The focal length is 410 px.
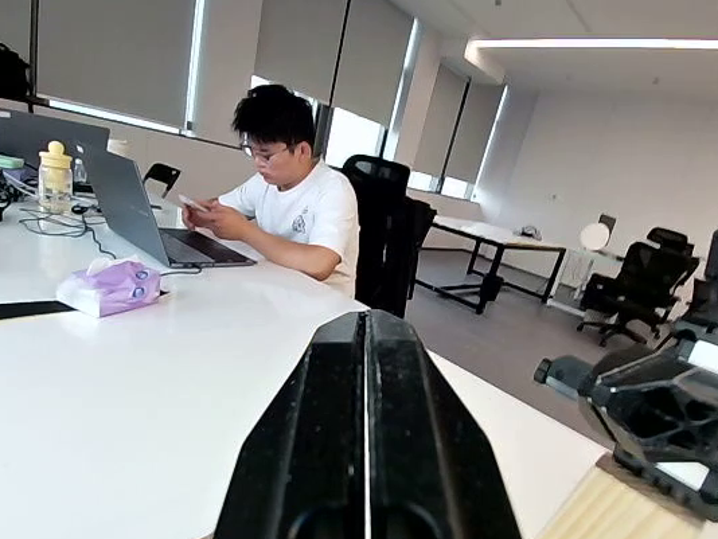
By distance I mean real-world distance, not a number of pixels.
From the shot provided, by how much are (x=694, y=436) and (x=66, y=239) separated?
1061 mm

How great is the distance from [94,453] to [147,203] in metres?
0.59

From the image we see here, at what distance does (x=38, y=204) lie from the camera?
104.9 cm

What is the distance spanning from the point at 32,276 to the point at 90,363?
29.7cm

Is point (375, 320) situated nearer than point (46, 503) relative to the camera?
Yes

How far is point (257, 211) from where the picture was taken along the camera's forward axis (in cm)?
141.2

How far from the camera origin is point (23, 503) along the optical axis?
301mm

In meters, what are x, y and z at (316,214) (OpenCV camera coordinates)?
(-0.126, -0.162, 1.219)

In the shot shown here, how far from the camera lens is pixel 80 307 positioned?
614mm

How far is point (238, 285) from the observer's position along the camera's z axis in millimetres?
902

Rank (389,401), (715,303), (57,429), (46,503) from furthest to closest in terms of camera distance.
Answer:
1. (57,429)
2. (46,503)
3. (715,303)
4. (389,401)

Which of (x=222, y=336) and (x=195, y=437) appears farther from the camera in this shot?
(x=222, y=336)

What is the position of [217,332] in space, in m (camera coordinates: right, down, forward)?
(-0.234, 0.105, 0.665)

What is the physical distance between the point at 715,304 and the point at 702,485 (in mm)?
82

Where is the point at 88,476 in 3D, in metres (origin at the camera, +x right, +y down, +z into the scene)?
(-0.235, 0.179, 0.341)

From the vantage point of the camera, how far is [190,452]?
0.40m

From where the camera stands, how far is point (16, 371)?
0.44 metres

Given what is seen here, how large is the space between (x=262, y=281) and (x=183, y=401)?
0.53m

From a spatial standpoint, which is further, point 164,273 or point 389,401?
point 164,273

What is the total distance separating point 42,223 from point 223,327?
584 mm

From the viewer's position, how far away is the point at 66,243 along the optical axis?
86.5 cm

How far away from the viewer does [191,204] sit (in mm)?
1141

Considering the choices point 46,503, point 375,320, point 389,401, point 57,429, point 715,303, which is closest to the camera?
point 389,401
